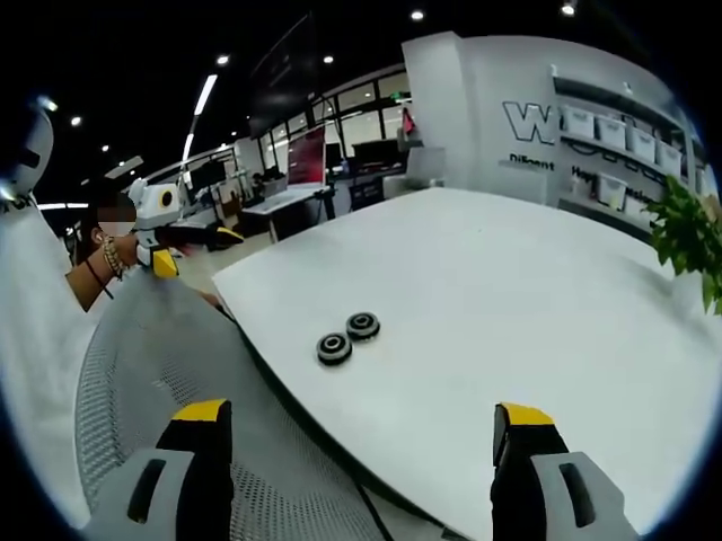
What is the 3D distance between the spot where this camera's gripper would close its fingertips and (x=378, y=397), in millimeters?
118

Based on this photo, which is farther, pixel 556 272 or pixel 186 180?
pixel 186 180

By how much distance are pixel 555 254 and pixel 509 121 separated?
2282 millimetres

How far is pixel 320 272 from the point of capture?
485 mm

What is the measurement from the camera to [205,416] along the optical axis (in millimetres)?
77

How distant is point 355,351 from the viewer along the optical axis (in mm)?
291

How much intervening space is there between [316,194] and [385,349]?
2.087 ft

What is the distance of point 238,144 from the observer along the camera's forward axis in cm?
413.5

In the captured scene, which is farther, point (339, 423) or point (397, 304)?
point (397, 304)

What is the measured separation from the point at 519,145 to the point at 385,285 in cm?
253.8

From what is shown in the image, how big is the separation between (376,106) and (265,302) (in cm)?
388.2

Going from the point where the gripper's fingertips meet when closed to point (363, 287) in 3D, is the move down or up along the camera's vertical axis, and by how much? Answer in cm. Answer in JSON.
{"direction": "up", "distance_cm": 6.1}

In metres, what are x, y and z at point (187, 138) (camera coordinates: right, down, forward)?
(-3.157, -2.683, 2.773)

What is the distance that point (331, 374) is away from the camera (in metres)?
0.26

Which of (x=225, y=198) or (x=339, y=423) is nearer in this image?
(x=339, y=423)

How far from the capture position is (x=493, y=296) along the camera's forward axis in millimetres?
343

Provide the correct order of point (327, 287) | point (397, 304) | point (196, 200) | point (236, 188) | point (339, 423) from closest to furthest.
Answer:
point (339, 423), point (397, 304), point (327, 287), point (196, 200), point (236, 188)

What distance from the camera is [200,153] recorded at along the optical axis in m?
3.74

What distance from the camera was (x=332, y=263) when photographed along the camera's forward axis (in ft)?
1.68

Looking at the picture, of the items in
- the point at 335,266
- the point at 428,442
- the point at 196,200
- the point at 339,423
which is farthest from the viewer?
the point at 196,200

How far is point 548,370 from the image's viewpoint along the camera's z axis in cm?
21.0

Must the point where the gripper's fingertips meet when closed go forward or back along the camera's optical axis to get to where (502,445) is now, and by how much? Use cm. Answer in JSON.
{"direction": "back", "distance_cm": 5.7}

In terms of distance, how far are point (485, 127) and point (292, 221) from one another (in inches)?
90.22

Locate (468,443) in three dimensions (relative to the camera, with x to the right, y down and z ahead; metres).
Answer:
(0.095, 0.142, 0.168)

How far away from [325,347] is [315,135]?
0.77 metres

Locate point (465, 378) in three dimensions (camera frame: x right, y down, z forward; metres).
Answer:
(0.111, 0.100, 0.232)

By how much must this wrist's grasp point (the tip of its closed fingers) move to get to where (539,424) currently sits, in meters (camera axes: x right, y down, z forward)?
(0.068, -0.006, -0.059)
